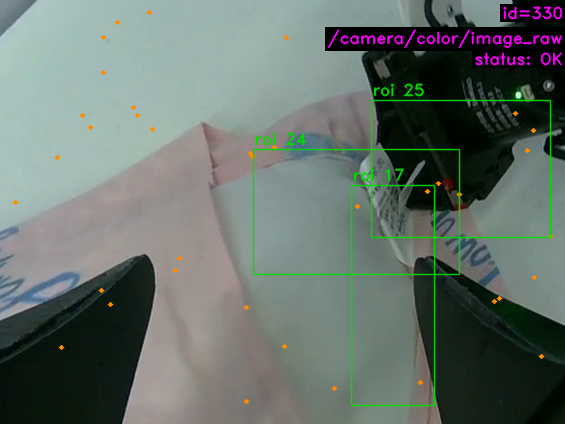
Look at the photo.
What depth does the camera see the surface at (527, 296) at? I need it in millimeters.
350
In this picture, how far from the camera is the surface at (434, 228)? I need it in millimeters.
359
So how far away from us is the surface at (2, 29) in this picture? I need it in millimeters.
481
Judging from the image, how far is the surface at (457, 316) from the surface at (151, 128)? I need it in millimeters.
364
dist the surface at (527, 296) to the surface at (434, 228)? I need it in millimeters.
81
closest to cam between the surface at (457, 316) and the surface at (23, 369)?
surface at (23, 369)
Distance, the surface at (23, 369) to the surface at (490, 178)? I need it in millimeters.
238
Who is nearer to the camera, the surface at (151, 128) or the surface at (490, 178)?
surface at (490, 178)
